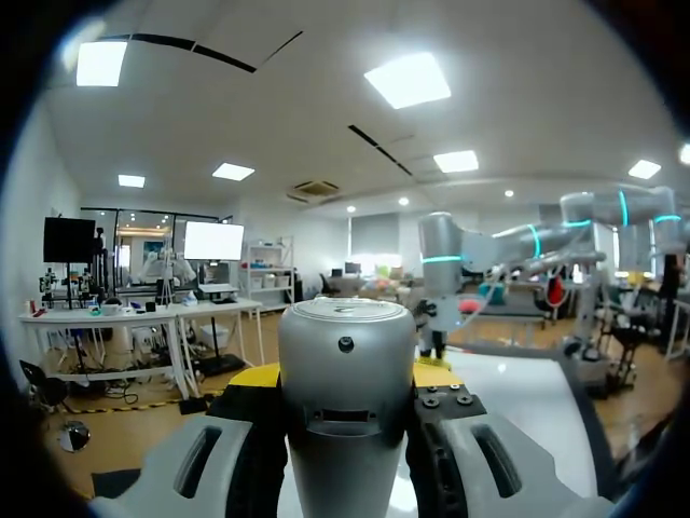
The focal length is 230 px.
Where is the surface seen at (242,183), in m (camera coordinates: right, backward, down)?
(-2.050, -3.786, -1.570)

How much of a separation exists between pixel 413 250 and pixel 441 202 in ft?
4.318

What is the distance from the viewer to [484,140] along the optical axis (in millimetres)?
2217

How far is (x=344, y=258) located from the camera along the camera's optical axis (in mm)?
6388

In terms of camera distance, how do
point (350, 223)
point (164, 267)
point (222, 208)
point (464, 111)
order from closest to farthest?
point (464, 111) < point (164, 267) < point (222, 208) < point (350, 223)

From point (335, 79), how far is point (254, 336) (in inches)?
133.44

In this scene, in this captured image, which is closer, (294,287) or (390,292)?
(390,292)

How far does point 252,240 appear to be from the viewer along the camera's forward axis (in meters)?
4.572

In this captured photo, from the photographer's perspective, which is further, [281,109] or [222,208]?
[222,208]

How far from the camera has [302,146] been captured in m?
2.691

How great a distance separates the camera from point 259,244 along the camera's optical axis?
4530mm

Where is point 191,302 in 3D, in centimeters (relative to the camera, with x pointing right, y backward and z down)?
(-134.7, -158.4, 30.3)

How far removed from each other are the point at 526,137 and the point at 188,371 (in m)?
4.609

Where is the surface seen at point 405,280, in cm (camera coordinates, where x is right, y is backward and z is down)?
(123.6, -498.2, 29.2)

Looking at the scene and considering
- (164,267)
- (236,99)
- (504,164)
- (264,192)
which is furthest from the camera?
(264,192)

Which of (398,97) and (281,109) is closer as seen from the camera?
(398,97)

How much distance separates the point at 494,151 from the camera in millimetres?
2424

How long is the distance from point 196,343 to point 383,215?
4.851 m

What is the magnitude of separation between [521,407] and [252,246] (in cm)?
477.2

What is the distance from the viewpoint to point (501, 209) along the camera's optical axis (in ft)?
13.804

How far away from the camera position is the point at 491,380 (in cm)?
50.2

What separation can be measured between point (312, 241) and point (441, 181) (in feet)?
11.420

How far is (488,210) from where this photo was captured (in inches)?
171.71
